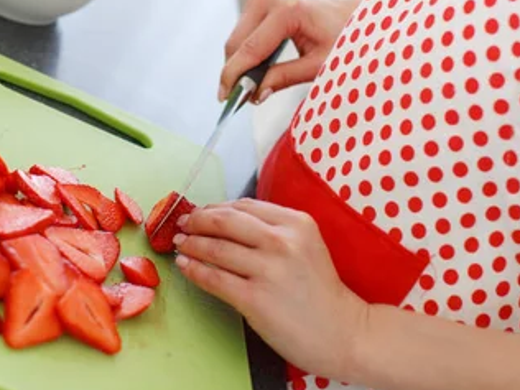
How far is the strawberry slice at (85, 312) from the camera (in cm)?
77.6
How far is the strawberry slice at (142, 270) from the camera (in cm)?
87.7
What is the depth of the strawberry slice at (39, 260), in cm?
78.4
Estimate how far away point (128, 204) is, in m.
0.95
